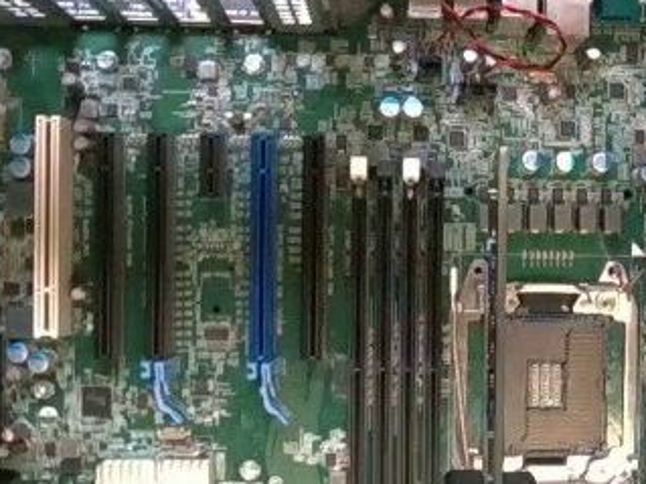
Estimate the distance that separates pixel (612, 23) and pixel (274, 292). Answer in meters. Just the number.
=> 0.179
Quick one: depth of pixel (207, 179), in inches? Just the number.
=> 12.8
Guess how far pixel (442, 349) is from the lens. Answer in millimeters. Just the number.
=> 323
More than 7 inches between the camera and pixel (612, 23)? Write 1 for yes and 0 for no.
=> 1
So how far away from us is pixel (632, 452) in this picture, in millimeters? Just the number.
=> 316
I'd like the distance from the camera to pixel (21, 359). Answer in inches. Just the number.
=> 12.9
